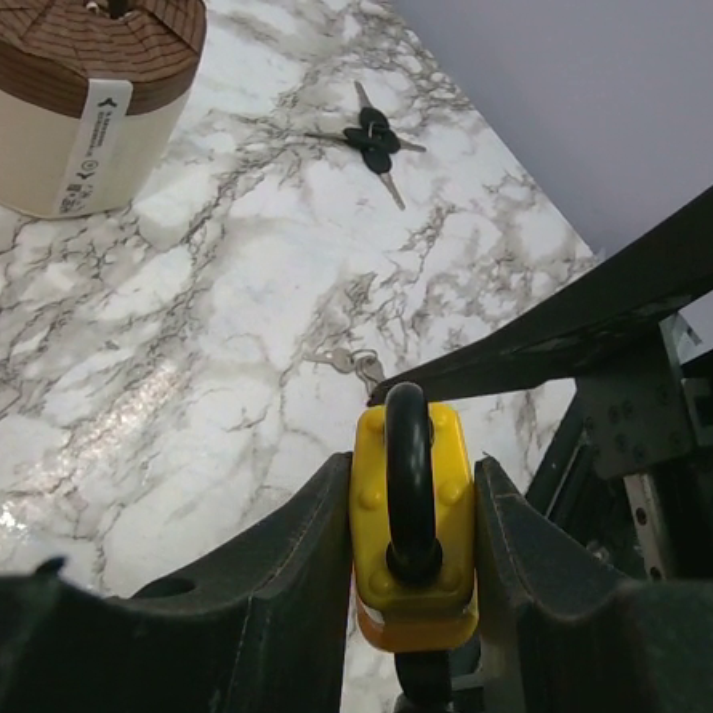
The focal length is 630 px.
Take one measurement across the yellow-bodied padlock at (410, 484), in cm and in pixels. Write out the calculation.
True span ≈ 5.3 cm
Opposite edges: (408, 383), (415, 651)
Span in pixels = √((415 − 408)² + (651 − 383)²) = 268 px
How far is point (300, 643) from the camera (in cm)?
7.7
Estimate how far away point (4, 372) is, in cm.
30.6
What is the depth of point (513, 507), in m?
0.108
